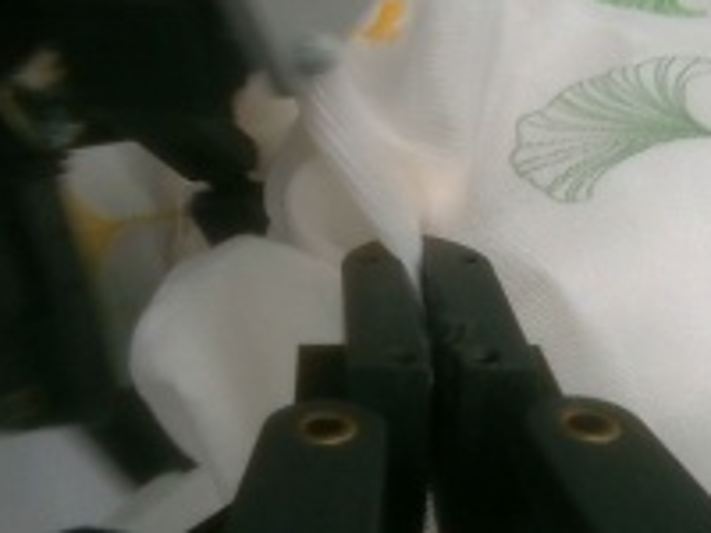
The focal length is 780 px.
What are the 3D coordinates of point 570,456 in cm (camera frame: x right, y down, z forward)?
(1.8, 1.6, 6.7)

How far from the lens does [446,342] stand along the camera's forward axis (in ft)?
0.28

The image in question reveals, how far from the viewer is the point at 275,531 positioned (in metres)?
0.06

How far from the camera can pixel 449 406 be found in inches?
3.25

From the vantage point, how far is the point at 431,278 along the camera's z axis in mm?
104

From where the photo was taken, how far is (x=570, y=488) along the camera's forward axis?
0.206 feet

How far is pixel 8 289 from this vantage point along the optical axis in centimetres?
13.2

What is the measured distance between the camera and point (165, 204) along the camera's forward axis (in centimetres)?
25.1

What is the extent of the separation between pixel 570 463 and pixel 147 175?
211 millimetres

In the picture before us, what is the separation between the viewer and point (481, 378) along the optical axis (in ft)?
0.26

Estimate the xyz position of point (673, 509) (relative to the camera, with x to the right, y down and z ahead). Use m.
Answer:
(0.024, 0.019, 0.060)

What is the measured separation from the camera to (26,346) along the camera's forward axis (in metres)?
0.14

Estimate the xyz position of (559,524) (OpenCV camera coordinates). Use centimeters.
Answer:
(1.7, 2.1, 6.3)
